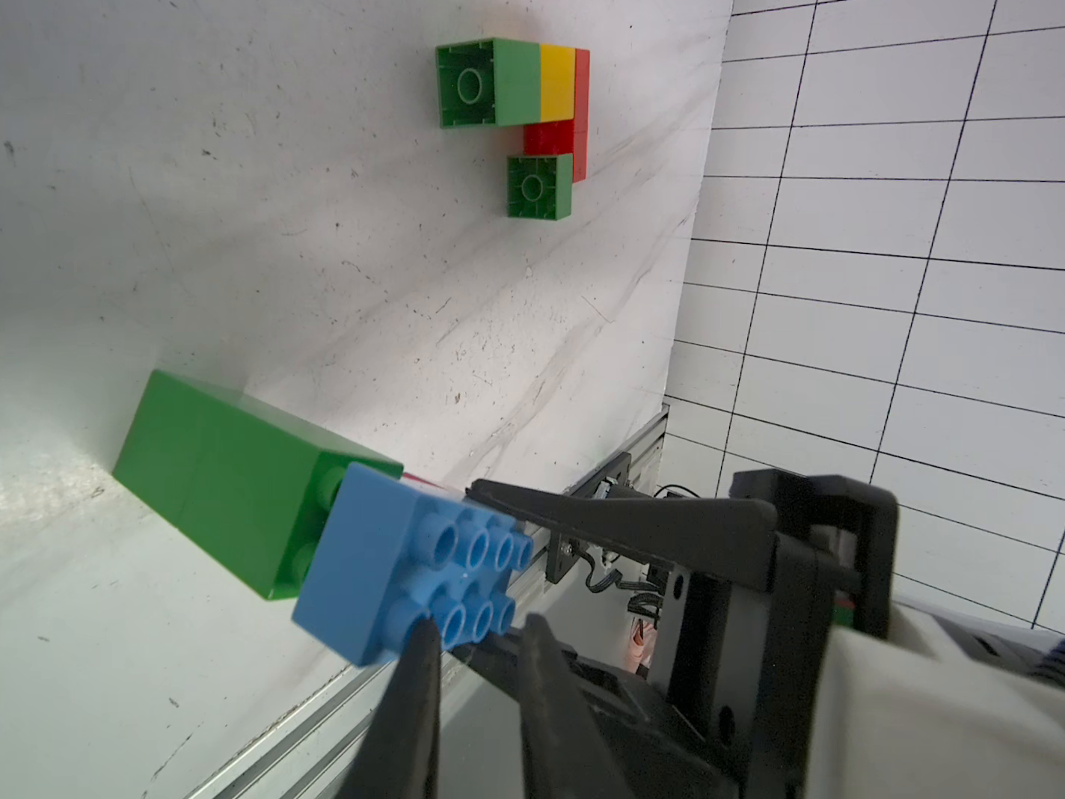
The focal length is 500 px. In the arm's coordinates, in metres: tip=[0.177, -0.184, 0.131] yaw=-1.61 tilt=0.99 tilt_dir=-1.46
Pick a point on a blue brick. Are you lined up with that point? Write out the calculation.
Blue brick: at (418, 553)
Spot straight below the gripper: (405, 604)
Gap right in the picture ≈ 0.004 m
Gap up in the picture ≈ 0.010 m
Picture right, in the arm's axes = (cos(yaw), sin(yaw)) = (cos(-1.61), sin(-1.61)) = (-0.039, -0.999)
Picture up, in the arm's axes = (-sin(yaw), cos(yaw)) = (0.999, -0.039)
Move = gap right × picture right + gap up × picture up = 0.004 × (-0.039, -0.999) + 0.010 × (0.999, -0.039) = (0.010, -0.004) m
New position = tip + move = (0.177, -0.184) + (0.010, -0.004) = (0.187, -0.188) m
Length of the move = √(0.010² + (-0.004)²) = 0.011 m
Lined up (within 0.02 m)? 0.011 < 0.02, so yes
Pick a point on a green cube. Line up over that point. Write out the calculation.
Green cube: at (538, 176)
Spot straight below the gripper: (405, 604)
Gap right in the picture ≈ 0.207 m
Gap up in the picture ≈ 0.071 m
Picture right, in the arm's axes = (cos(yaw), sin(yaw)) = (cos(-1.61), sin(-1.61)) = (-0.039, -0.999)
Picture up, in the arm's axes = (-sin(yaw), cos(yaw)) = (0.999, -0.039)
Move = gap right × picture right + gap up × picture up = 0.207 × (-0.039, -0.999) + 0.071 × (0.999, -0.039) = (0.063, -0.210) m
New position = tip + move = (0.177, -0.184) + (0.063, -0.210) = (0.240, -0.394) m
Length of the move = √(0.063² + (-0.210)²) = 0.219 m
Already lined up (within 0.02 m)? 0.219 ≥ 0.02, so no
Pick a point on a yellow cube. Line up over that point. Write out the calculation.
Yellow cube: at (558, 58)
Spot straight below the gripper: (405, 604)
Gap right in the picture ≈ 0.199 m
Gap up in the picture ≈ 0.124 m
Picture right, in the arm's axes = (cos(yaw), sin(yaw)) = (cos(-1.61), sin(-1.61)) = (-0.039, -0.999)
Picture up, in the arm's axes = (-sin(yaw), cos(yaw)) = (0.999, -0.039)
Move = gap right × picture right + gap up × picture up = 0.199 × (-0.039, -0.999) + 0.124 × (0.999, -0.039) = (0.116, -0.204) m
New position = tip + move = (0.177, -0.184) + (0.116, -0.204) = (0.293, -0.388) m
Length of the move = √(0.116² + (-0.204)²) = 0.235 m
Already lined up (within 0.02 m)? 0.235 ≥ 0.02, so no
